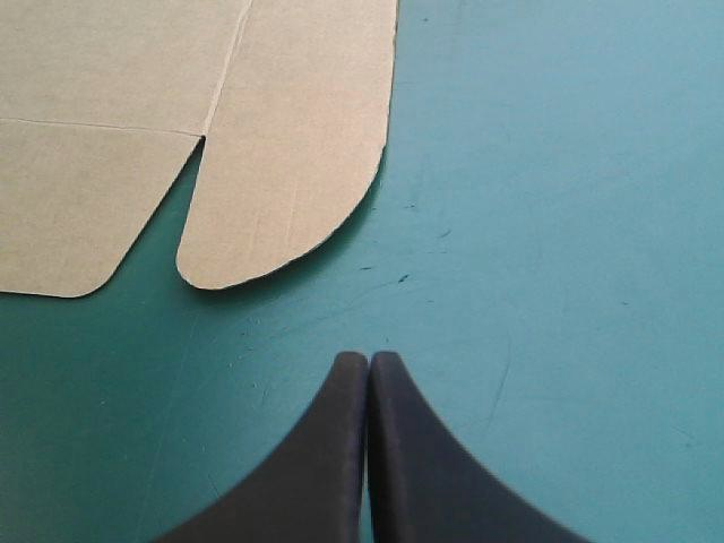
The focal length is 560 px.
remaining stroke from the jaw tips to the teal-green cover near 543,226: 5.8 inches
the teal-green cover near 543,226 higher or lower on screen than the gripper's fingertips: higher
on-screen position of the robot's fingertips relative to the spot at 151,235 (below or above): below
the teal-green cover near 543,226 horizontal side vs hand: right
